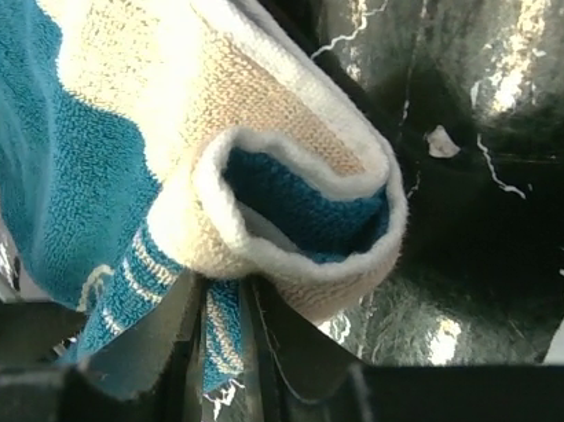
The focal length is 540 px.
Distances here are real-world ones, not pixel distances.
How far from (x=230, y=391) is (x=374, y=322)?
0.318ft

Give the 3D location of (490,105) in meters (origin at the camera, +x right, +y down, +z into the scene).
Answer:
(0.037, -0.019, 0.099)

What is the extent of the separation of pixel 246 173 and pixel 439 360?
0.211 feet

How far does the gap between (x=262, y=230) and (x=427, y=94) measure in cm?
4.4

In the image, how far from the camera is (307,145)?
11.6 centimetres

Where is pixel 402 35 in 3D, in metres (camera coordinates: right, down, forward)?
(0.023, -0.034, 0.105)

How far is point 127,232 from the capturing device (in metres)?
0.172

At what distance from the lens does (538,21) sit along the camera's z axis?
0.088 metres

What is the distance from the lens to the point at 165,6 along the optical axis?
0.395ft

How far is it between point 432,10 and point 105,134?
0.309 feet

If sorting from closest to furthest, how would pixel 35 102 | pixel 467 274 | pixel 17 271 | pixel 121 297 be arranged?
pixel 467 274, pixel 121 297, pixel 35 102, pixel 17 271

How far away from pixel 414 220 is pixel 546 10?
0.049 meters

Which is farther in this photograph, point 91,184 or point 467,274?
point 91,184

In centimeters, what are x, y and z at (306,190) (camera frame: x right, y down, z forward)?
(0.5, -0.4, 11.5)

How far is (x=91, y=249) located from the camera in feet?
0.629

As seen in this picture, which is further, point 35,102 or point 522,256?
point 35,102

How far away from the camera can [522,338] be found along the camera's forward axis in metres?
0.113

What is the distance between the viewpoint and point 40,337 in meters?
0.263

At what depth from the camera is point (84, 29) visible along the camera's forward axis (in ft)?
0.442

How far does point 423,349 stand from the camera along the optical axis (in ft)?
0.439

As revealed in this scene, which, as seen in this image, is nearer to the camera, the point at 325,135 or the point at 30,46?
the point at 325,135

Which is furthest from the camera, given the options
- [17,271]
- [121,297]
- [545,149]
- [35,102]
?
[17,271]
